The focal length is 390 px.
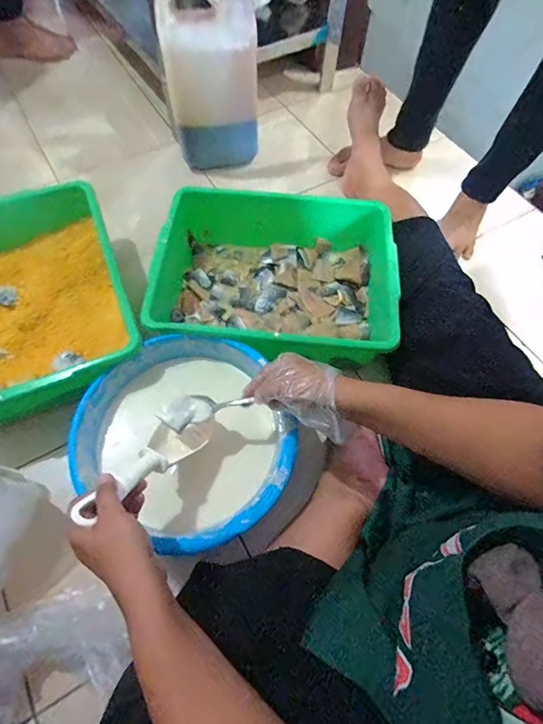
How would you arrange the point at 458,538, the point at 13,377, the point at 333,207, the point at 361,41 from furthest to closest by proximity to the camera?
the point at 361,41 > the point at 333,207 > the point at 13,377 > the point at 458,538

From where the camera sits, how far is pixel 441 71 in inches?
30.72

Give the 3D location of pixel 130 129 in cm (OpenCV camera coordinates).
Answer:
(-35.7, -58.6, 98.5)

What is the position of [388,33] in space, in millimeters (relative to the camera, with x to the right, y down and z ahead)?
(341, -959, 1142)

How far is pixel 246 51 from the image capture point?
73.5 centimetres

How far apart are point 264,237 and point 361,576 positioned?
1.990ft

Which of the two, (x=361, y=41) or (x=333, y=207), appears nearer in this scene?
(x=333, y=207)

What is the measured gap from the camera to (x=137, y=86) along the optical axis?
1.048 meters

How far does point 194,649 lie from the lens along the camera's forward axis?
31.5 cm

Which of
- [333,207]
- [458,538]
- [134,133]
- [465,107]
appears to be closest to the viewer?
[458,538]

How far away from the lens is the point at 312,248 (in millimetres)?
785

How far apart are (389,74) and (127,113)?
32.96 inches

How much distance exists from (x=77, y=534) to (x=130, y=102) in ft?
3.551

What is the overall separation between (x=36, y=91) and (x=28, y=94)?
0.024 meters

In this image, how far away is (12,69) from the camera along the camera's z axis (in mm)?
1066

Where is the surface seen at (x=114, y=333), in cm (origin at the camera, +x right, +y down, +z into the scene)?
(-27.8, -5.1, 69.3)

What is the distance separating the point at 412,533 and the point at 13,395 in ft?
1.753

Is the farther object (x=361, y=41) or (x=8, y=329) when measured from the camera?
(x=361, y=41)

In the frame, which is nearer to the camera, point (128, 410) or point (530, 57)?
point (128, 410)

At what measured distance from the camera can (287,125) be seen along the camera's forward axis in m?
0.964

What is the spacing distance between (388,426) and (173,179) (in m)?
0.783

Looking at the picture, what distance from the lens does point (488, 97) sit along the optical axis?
137.6 centimetres

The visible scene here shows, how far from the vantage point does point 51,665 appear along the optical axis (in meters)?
0.458
